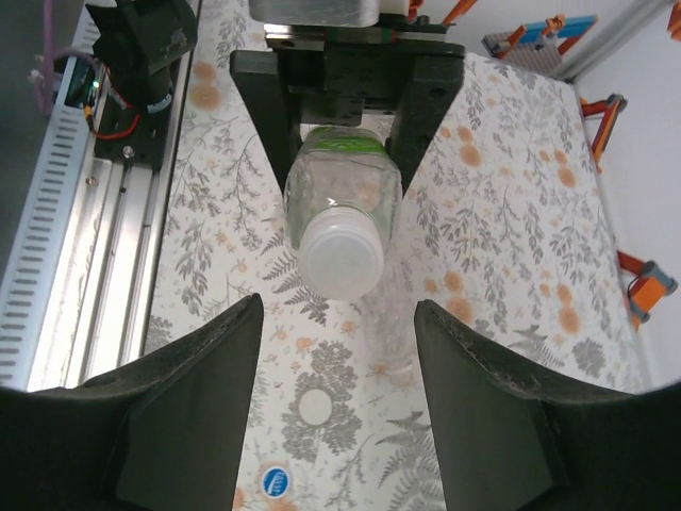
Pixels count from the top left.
Of the blue cap located at (275, 482) and the white cap located at (341, 252), is the blue cap located at (275, 482) the one that isn't nearer the camera? yes
Lowering the maximum range of a depth filter until one of the blue cap located at (275, 482) or the white cap located at (341, 252) is dropped, which goes first? the blue cap
